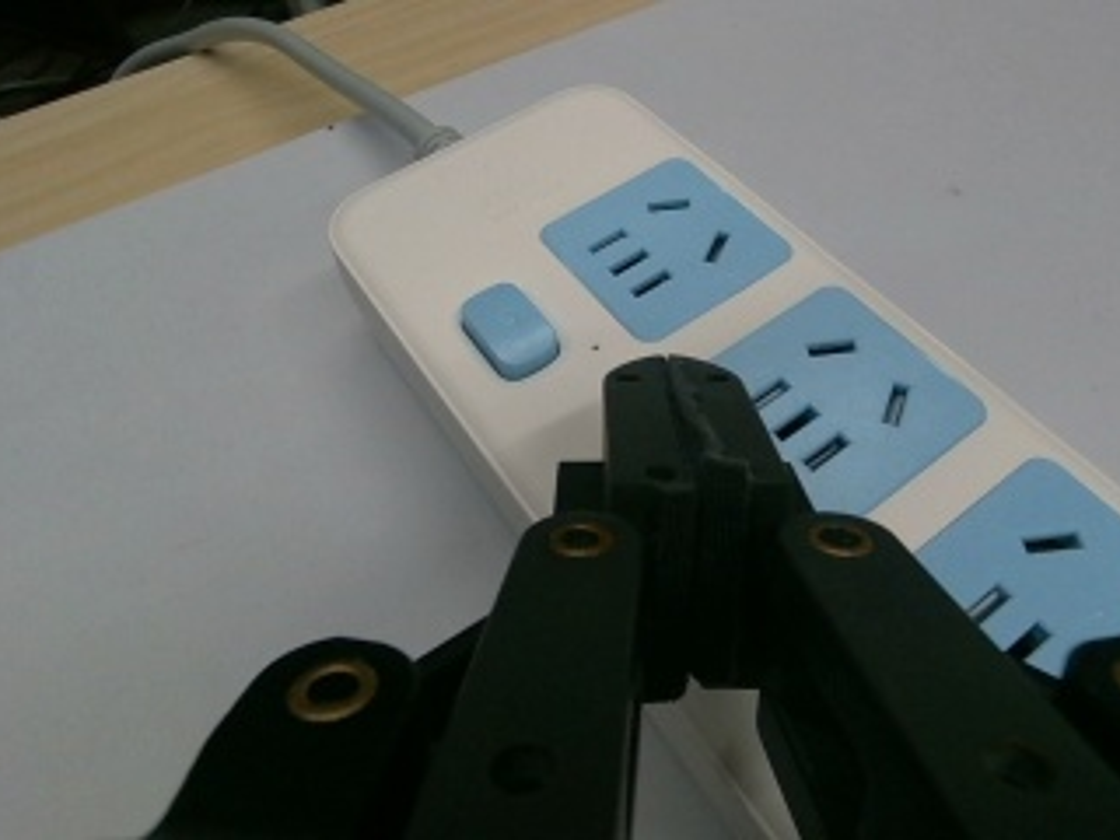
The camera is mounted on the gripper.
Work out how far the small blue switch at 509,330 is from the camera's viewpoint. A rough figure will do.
Estimated at 13 cm.
